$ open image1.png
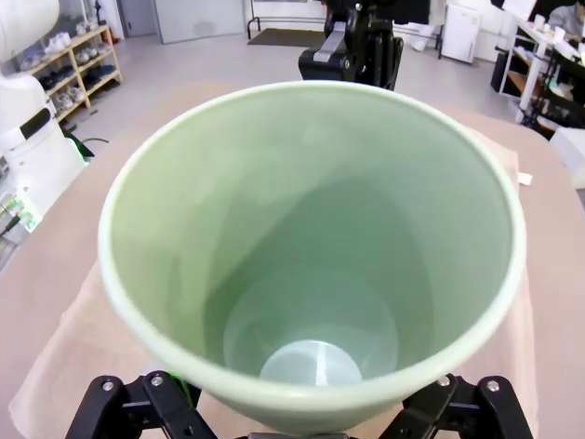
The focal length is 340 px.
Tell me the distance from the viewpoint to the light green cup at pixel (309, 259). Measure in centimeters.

14.3

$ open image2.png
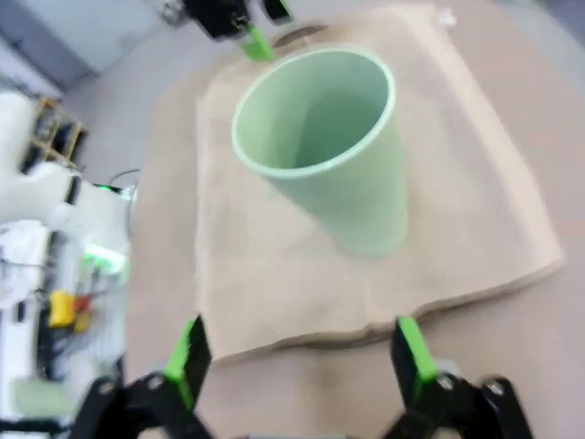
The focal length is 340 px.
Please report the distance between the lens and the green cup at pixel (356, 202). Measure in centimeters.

17.4

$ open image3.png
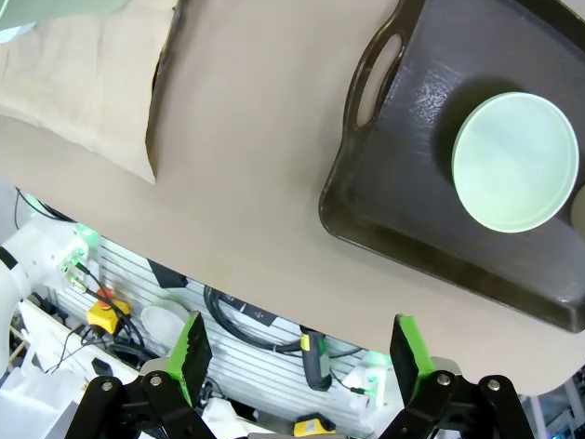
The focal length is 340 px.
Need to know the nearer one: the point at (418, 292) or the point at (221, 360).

point at (418, 292)

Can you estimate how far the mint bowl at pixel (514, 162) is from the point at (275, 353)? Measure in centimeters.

59.7

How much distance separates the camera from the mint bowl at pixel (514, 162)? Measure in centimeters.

21.8

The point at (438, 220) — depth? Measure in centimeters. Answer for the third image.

30.6

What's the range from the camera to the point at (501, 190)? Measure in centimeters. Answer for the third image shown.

22.9

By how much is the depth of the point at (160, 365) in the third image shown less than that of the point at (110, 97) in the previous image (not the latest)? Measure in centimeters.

281.1

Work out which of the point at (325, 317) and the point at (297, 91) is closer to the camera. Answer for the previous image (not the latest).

point at (297, 91)

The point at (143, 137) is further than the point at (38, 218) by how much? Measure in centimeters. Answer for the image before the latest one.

173.4

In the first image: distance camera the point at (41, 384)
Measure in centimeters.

17.3

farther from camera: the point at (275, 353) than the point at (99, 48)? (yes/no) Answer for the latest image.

yes

